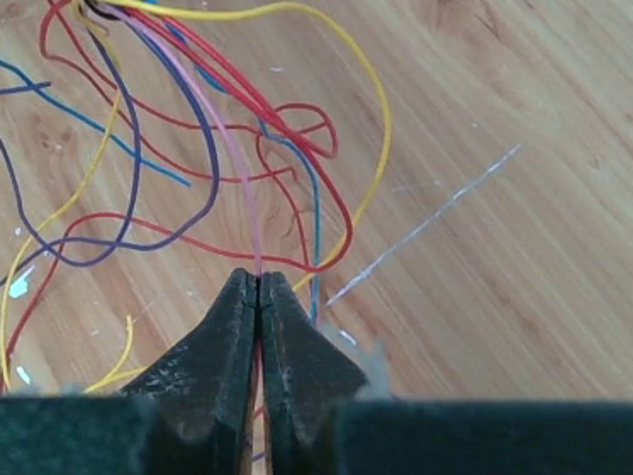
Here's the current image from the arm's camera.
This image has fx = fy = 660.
1. Is point (277, 194) less than 20 centimeters from the camera?
No
2. Is point (540, 206) less than 20 centimeters from the camera?
No
3. Is point (55, 336) less than 65 centimeters from the camera?
Yes
4. Is point (491, 195) less than 20 centimeters from the camera?
No
5. Is point (12, 368) less than 60 centimeters from the camera?
Yes
6. Is point (138, 7) less than 23 centimeters from the camera?
Yes
7. How much distance separates the camera from point (308, 406), in centimeters?
7.6 centimeters
